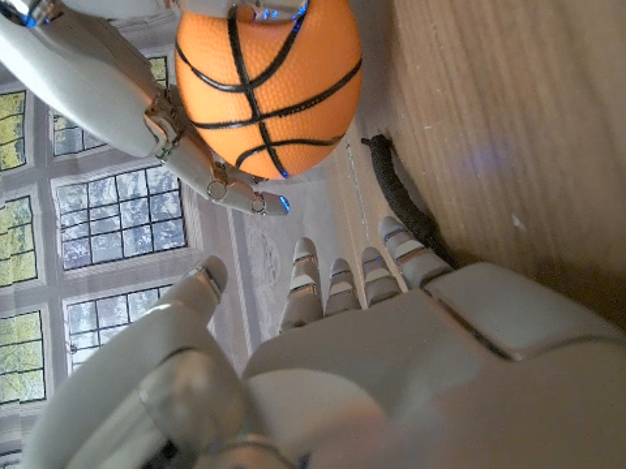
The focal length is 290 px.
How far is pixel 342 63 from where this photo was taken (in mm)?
159

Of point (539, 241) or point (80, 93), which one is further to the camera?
point (80, 93)

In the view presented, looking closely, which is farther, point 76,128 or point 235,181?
point 76,128

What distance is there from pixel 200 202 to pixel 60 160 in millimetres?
325

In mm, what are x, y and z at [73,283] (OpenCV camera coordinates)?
(-496, 94, 567)

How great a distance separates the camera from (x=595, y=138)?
0.073m

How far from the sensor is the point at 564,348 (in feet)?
0.182

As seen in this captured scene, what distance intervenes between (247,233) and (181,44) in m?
0.443

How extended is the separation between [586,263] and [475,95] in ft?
0.204

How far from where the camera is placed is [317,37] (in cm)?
14.8

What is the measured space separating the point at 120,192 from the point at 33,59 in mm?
523

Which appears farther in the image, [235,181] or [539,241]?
[235,181]

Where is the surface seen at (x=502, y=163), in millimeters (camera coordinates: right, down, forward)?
(64, -22, 103)

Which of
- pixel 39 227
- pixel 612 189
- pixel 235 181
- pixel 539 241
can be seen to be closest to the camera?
pixel 612 189

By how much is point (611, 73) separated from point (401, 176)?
12.9 centimetres

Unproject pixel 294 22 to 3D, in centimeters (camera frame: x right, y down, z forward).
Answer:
(-1.0, -9.4, 14.3)

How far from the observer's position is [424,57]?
0.460 feet

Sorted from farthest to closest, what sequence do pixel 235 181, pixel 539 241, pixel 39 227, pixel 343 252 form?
pixel 39 227 > pixel 343 252 > pixel 235 181 > pixel 539 241

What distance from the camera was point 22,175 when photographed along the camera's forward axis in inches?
23.56

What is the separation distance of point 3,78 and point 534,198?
1002 millimetres

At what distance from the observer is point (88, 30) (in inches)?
5.78

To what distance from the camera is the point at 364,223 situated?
12.87 inches

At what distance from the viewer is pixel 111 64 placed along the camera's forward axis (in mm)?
150
